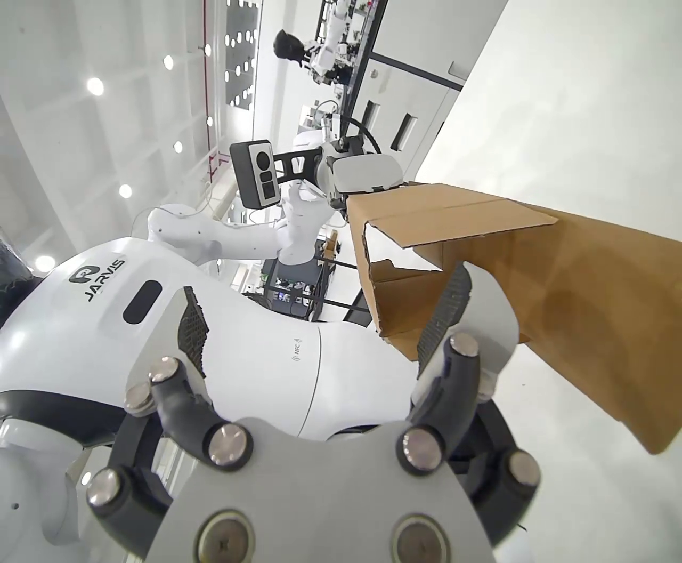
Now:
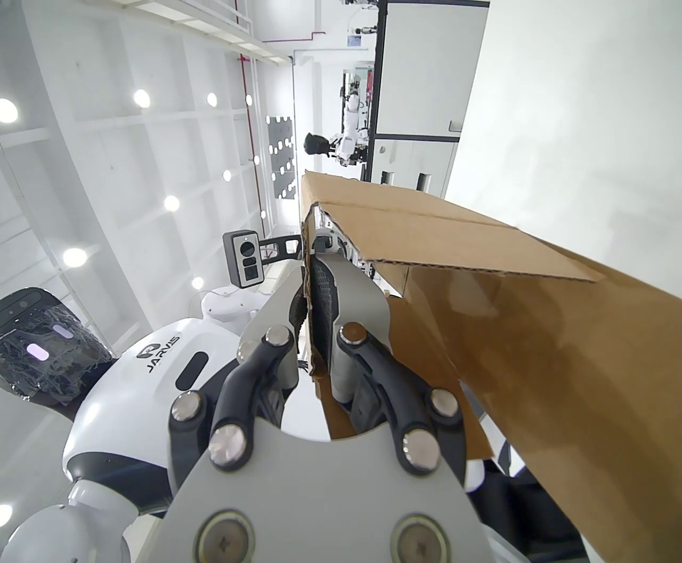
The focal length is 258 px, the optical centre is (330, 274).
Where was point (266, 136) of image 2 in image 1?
[224, 21]
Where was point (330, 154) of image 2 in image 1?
[303, 63]
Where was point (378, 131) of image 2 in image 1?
[375, 50]
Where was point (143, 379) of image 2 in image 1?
[81, 308]
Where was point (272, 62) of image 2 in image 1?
out of view
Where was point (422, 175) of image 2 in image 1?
[408, 116]
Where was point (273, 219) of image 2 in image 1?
[221, 129]
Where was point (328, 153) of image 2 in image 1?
[301, 62]
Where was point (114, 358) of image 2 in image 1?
[36, 277]
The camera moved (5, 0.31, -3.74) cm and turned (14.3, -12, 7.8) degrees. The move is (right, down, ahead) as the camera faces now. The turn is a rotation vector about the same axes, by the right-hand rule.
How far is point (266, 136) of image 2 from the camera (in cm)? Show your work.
Match in image 1: (224, 21)
Lens distortion: too large to triangulate
Depth ≈ 601.3 cm
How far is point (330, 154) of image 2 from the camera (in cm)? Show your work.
Match in image 1: (303, 63)
Lens distortion: too large to triangulate
Depth ≈ 210.4 cm
